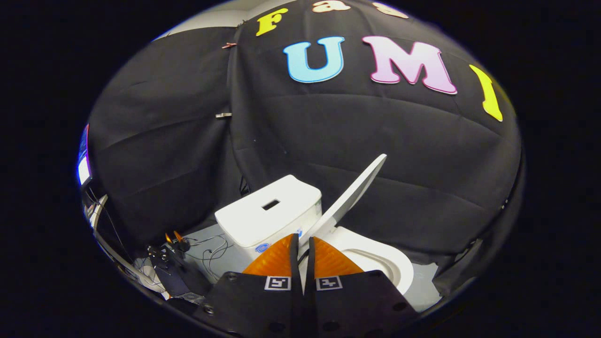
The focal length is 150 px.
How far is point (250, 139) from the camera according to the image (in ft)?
3.512

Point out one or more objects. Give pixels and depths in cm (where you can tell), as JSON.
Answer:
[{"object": "grey floor", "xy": [220, 256], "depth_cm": 89.0}, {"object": "black cloth wall", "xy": [328, 136], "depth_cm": 69.2}, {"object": "tank", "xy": [269, 213], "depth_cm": 45.5}, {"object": "toilet lid", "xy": [352, 195]}]

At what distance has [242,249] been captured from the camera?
34.5 cm

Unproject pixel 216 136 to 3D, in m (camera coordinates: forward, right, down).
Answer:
(0.954, -0.631, -0.321)

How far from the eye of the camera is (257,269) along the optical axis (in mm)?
78

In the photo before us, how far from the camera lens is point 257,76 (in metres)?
0.741

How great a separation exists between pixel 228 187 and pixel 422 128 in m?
1.385

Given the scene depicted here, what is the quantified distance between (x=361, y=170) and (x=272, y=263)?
0.651 meters

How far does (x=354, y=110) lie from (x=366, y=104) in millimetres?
61

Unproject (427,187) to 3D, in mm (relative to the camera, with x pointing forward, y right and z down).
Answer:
(496, 522, 58)

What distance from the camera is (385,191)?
0.631 metres

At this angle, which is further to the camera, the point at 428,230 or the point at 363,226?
the point at 363,226

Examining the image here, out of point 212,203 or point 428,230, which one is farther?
point 212,203

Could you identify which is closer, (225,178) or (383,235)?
(383,235)

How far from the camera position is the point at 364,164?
0.648m

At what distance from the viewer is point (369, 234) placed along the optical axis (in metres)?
0.787

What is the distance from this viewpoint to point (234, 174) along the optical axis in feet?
4.007

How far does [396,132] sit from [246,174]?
1.111 m
